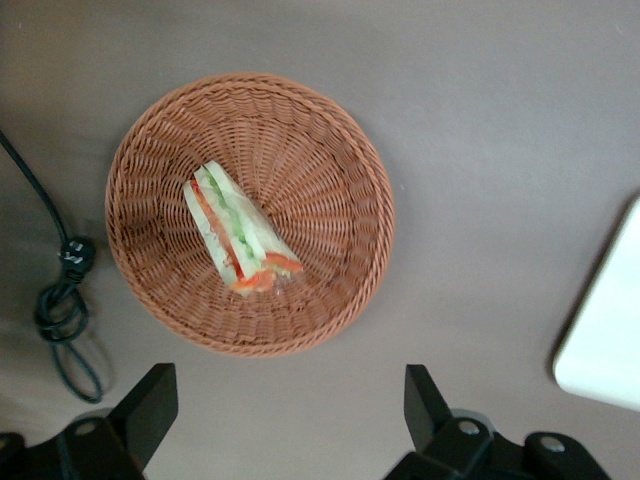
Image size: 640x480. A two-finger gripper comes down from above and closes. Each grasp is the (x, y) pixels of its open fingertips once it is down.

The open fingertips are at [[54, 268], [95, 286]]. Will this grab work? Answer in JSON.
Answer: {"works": true}

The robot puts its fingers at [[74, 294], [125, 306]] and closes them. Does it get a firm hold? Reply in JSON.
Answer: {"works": false, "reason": "finger_hits_object"}

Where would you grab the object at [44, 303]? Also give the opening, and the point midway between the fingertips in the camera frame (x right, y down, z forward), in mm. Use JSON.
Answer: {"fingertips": [[39, 278], [91, 292]], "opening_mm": 62, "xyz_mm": [-309, 49, 464]}

